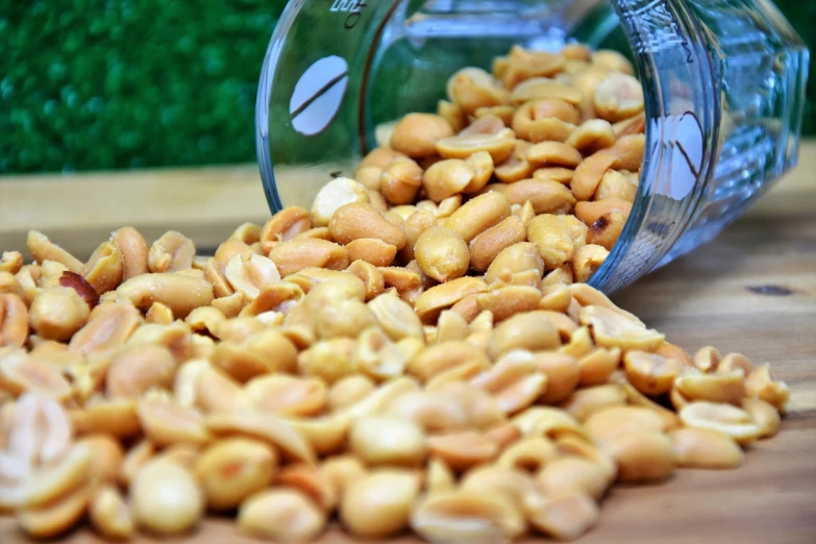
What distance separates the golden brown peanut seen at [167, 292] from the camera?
about 8.5 inches
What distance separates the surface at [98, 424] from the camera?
about 7.1 inches
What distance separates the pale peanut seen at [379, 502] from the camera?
about 6.8 inches
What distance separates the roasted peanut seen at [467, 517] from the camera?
about 6.8 inches
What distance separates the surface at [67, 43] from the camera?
about 12.5 inches
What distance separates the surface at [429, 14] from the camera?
about 11.6 inches
